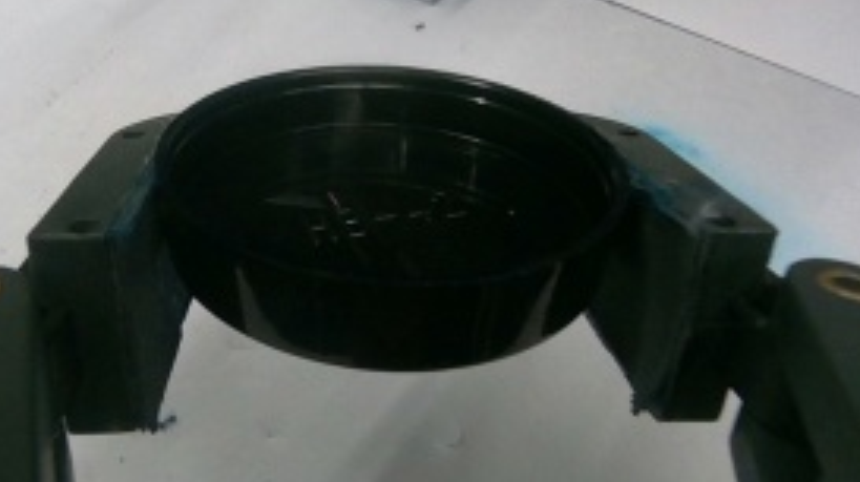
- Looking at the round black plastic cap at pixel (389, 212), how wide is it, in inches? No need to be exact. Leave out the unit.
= 2
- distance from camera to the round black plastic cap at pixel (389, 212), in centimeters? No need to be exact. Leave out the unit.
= 10
